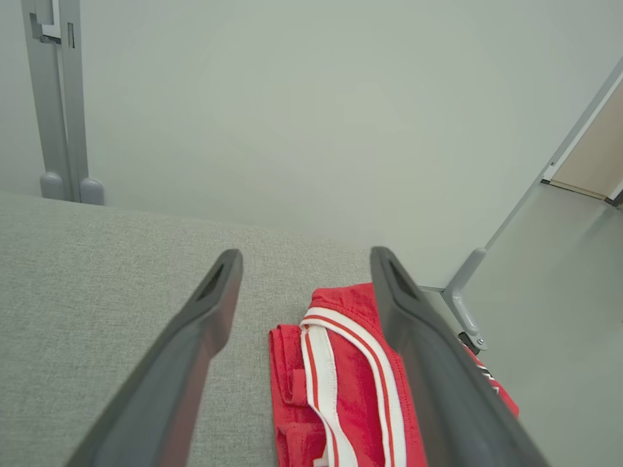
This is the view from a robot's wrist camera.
Could you check if the point at 44,237 is closer to the camera than 20 cm? Answer: nope
What depth does the camera see the point at 191,338 at? Answer: ~7.2 cm
Ranking the point at 318,79 and the point at 19,415 by distance from the camera, which comes out farther? Answer: the point at 318,79
what is distance of the point at 26,307 to the camera Answer: ~21.2 cm
At what distance from the camera does the point at 278,91 appear? Answer: ~56.1 cm
What's the range from the camera to the point at 90,270? Answer: ~26.0 cm
